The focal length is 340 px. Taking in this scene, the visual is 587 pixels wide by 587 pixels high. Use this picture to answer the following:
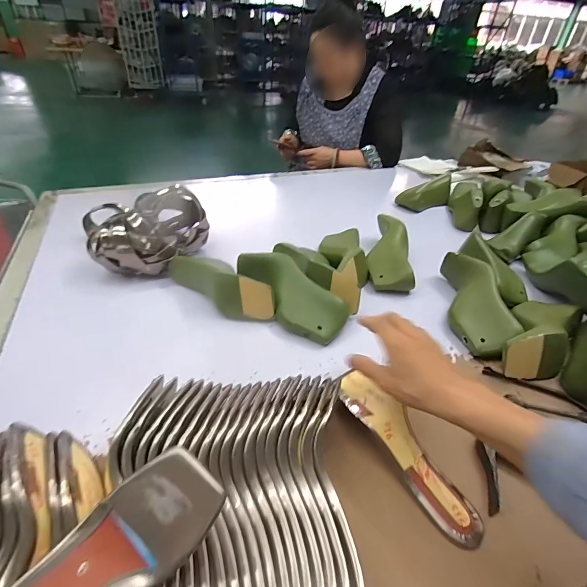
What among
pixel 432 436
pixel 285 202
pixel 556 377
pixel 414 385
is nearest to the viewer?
pixel 414 385

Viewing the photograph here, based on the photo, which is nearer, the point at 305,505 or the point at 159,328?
the point at 305,505

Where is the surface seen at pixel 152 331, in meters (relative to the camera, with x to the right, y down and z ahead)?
(-0.236, 0.064, 0.561)

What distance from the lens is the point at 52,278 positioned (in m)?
0.618

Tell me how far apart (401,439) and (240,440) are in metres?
0.183

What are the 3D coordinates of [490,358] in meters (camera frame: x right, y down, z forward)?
(0.303, 0.099, 0.516)

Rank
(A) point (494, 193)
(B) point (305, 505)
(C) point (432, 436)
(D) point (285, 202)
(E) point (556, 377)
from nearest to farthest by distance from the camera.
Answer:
(B) point (305, 505), (C) point (432, 436), (E) point (556, 377), (A) point (494, 193), (D) point (285, 202)

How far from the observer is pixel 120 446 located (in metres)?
0.321

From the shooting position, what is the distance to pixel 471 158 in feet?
4.474

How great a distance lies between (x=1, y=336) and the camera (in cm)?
51.6

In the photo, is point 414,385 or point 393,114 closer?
point 414,385

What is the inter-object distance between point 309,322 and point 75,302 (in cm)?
41.0

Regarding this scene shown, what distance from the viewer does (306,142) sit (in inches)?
54.91

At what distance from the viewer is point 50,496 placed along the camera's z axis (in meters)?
0.277

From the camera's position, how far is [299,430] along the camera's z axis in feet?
1.138

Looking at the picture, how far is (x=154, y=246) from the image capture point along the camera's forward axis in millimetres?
617

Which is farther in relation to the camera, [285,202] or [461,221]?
[285,202]

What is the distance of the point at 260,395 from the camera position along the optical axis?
380 millimetres

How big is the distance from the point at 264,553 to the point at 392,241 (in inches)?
23.47

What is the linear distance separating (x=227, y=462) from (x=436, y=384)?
219 millimetres

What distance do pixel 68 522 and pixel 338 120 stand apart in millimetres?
1393

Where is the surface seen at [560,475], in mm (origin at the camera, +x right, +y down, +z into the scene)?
(202, 138, 254)

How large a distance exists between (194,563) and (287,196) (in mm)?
1137
